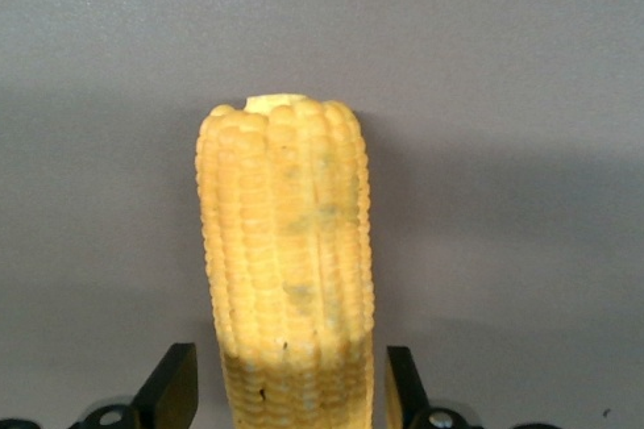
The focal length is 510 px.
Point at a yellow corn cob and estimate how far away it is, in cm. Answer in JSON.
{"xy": [281, 163], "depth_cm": 13.7}
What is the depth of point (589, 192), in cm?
18.1
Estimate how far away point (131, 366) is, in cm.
20.0
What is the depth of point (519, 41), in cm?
17.0
